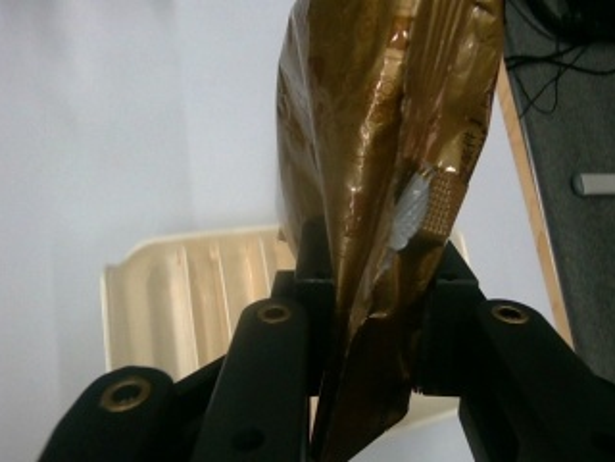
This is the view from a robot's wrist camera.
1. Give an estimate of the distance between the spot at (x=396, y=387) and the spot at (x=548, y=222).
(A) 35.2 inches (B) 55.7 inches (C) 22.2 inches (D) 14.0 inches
B
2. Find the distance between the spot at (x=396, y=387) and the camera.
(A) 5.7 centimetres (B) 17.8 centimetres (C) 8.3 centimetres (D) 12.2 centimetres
C
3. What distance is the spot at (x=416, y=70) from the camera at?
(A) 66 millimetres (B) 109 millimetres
A
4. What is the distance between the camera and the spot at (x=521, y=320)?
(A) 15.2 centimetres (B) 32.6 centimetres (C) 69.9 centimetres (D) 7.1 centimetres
D
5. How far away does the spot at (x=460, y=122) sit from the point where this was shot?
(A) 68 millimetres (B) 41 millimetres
A
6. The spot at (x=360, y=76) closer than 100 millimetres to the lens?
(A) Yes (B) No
A
